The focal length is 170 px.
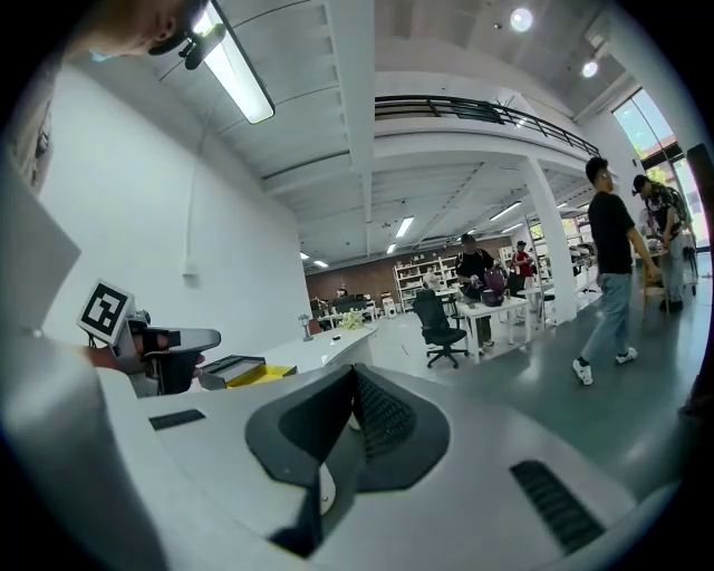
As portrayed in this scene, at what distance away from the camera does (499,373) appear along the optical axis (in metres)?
1.335

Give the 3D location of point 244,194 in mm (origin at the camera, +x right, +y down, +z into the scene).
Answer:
(-1126, -867, 1354)

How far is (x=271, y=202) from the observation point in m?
1.912

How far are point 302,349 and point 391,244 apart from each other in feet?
15.530

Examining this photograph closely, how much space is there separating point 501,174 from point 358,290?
15.373 ft

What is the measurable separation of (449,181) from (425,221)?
1867 mm

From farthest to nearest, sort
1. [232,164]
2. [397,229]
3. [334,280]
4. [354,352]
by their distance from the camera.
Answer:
[334,280], [397,229], [232,164], [354,352]

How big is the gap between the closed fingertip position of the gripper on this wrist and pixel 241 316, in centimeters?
136.4

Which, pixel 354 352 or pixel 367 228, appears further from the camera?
pixel 367 228

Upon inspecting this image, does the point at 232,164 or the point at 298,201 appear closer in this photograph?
the point at 232,164

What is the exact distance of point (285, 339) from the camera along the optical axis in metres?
1.661

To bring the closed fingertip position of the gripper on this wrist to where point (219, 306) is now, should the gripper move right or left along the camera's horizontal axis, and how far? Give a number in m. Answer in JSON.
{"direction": "left", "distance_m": 0.926}

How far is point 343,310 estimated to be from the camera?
14.416 ft

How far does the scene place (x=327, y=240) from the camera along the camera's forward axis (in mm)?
4405

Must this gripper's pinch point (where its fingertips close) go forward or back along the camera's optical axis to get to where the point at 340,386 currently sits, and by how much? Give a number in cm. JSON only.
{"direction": "back", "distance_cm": 1.8}

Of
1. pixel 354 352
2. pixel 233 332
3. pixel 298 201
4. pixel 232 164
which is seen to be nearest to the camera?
pixel 354 352

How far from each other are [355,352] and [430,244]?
501.7 cm

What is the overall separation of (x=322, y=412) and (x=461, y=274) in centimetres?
279.7

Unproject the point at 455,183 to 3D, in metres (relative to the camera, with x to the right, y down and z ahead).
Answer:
(1.822, -1.878, 2.652)

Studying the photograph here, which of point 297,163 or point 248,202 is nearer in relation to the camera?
point 248,202

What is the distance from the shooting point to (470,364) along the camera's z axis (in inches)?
76.27

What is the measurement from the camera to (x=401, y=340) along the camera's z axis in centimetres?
353.0

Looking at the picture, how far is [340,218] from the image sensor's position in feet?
11.036

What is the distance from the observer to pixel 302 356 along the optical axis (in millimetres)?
786

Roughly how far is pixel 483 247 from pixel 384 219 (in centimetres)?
368.8

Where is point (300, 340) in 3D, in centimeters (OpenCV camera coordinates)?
(-41.9, 41.6, 112.9)

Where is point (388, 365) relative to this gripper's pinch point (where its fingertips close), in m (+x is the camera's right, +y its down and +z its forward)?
(0.486, 1.294, 2.442)
